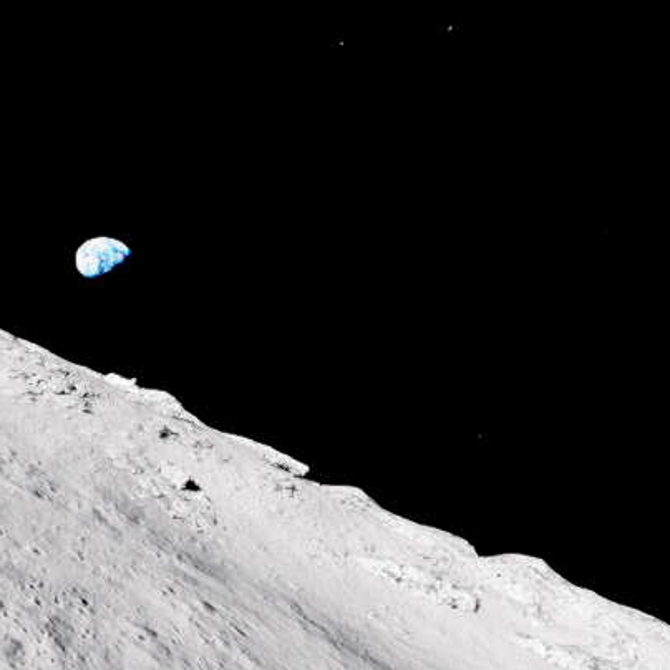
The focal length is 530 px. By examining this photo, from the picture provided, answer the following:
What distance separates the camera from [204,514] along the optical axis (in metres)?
39.9

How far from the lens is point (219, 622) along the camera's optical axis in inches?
878

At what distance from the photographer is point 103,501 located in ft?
111

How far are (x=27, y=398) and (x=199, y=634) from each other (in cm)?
3120

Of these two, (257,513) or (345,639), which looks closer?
(345,639)

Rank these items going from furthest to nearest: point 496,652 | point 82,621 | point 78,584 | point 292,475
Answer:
point 292,475
point 496,652
point 78,584
point 82,621

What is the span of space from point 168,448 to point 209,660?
32797 mm

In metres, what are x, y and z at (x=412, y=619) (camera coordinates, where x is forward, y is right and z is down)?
(40.44, 6.37, 23.68)

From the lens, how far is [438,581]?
1834 inches

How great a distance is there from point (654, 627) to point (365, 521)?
37.1 metres

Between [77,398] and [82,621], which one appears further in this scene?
[77,398]

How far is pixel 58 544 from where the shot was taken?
2277 centimetres

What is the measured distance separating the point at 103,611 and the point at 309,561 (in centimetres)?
2629

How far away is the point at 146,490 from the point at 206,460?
1213cm

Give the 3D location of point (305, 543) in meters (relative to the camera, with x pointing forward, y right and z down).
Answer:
(45.65, -2.46, 18.86)

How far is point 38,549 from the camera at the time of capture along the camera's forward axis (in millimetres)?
21319

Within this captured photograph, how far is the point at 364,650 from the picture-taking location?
29.8 metres

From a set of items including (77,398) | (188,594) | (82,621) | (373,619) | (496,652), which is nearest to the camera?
(82,621)

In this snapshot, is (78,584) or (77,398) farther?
(77,398)

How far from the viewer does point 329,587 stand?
39.4 m

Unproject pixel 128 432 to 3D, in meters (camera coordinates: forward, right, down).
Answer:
(47.71, -17.61, 8.97)

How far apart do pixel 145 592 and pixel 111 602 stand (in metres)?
2.55

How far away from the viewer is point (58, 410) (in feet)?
146
